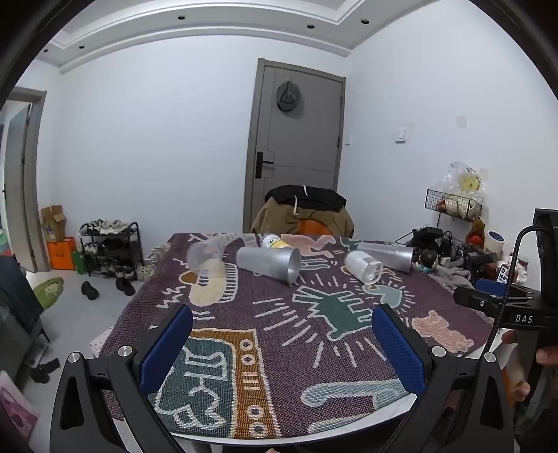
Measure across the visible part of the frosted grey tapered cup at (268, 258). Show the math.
Physical span ≈ 16.1 cm
Endpoints: (239, 248), (300, 269)
Span in the image = sqrt((300 - 239)^2 + (269 - 248)^2) = 65 px
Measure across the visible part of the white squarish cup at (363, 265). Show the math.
Physical span ≈ 6.9 cm
Endpoints: (356, 278), (370, 255)
Span in the image = sqrt((370 - 356)^2 + (278 - 255)^2) = 27 px
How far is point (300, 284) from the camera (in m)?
0.500
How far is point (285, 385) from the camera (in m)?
0.237
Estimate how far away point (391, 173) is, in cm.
125.9
